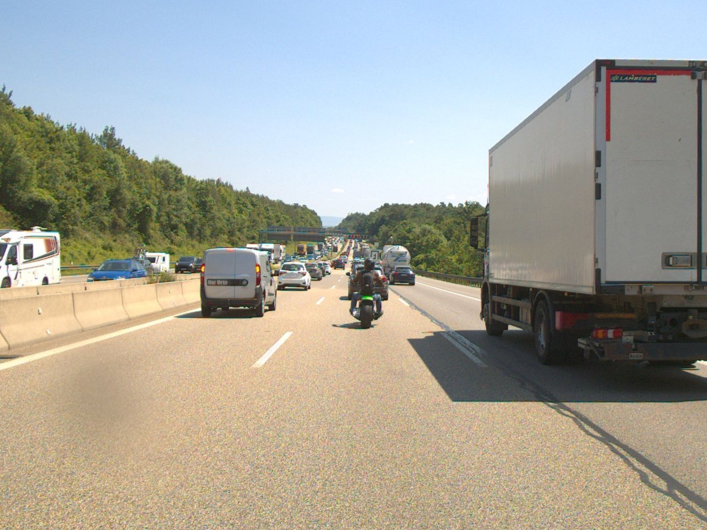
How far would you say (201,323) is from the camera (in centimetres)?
2023

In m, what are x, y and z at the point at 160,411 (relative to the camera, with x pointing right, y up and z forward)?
(-2.00, -1.45, 8.18)

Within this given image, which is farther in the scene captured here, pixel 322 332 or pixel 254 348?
pixel 322 332

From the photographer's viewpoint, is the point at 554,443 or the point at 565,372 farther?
the point at 565,372

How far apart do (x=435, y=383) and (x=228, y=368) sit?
126 inches

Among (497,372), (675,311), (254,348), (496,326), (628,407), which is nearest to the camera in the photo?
(628,407)

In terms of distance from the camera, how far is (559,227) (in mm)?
11220

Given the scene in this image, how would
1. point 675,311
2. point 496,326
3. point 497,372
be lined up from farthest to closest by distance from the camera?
point 496,326, point 497,372, point 675,311

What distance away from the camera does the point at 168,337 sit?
1650cm

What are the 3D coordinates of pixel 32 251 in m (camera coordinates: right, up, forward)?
(-13.62, 0.55, 33.80)

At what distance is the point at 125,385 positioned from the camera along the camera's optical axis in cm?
992

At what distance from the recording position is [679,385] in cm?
1009

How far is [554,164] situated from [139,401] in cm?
666

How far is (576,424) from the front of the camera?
7.61m

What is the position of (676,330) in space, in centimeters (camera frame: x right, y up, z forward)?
(476, -92, 1135)

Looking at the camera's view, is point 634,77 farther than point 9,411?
Yes

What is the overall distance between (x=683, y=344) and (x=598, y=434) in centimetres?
324

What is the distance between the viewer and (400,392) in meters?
9.46

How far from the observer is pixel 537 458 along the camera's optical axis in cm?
630

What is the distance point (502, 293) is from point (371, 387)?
22.8 feet

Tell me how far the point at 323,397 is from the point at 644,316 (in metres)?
3.94

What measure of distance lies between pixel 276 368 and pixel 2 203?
76.0 metres

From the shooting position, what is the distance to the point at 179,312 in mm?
24599
